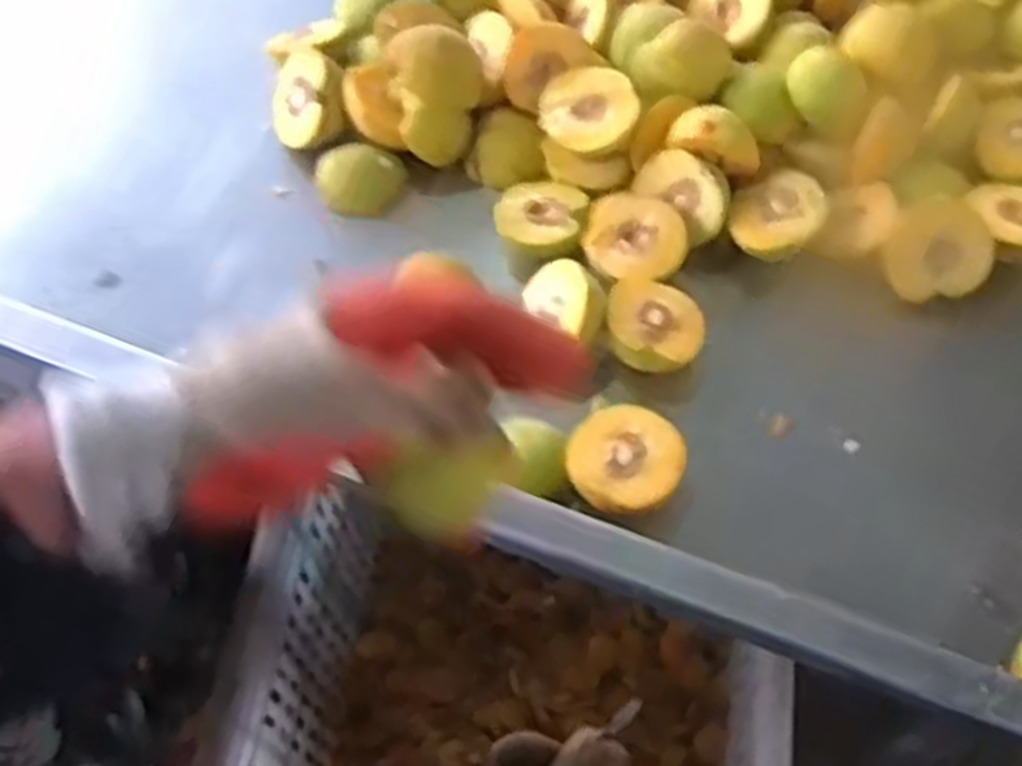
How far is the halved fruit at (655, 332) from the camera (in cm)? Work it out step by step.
Edge pixels: (605, 326), (706, 326)
Physical size: about 5.9 cm
Size in the image = 706 - 605 = 101 px
Focal length: about 1050 px
Distance from the camera = focal length * physical size / size in the image = 1050 * 5.9 / 101 = 61.3 cm
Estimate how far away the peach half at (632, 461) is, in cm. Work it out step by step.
Edge pixels: (564, 461), (687, 461)
Physical size: about 6.7 cm
Size in the image = 687 - 564 = 123 px
Distance from the camera = focal length * physical size / size in the image = 1050 * 6.7 / 123 = 57.2 cm
